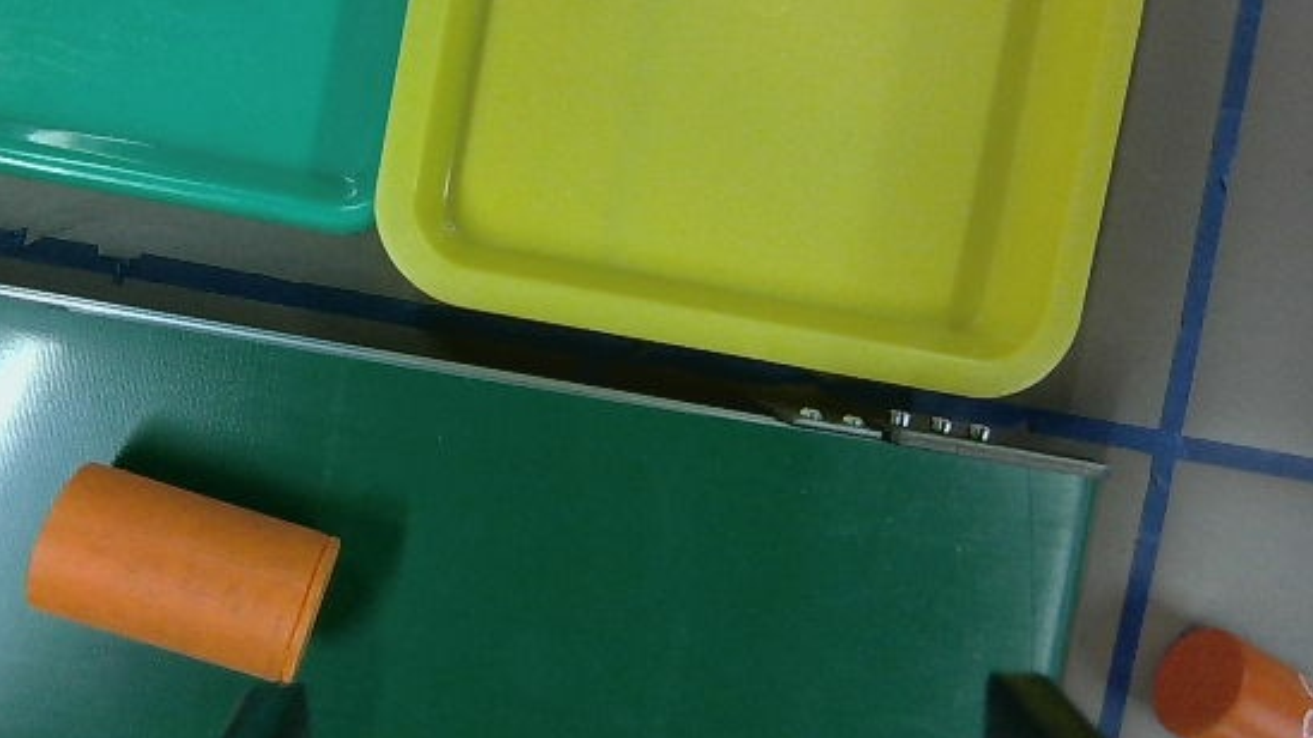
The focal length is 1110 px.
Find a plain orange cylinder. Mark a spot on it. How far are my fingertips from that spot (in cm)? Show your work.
Where the fingertips would meet: at (638, 703), depth ≈ 16.0 cm
Plain orange cylinder: at (144, 559), depth ≈ 33.0 cm
Ahead = object depth - fingertip depth = 33.0 - 16.0 = 17.0 cm
Right of the fingertips ≈ -13.3 cm
Down from the fingertips ≈ 1.9 cm
Distance = sqrt(ahead^2 + right^2 + down^2) = sqrt(17.0^2 + (-13.3)^2 + 1.9^2) = 21.7 cm
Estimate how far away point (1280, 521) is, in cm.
45.1
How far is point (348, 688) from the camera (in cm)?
36.1
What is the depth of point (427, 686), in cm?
36.2
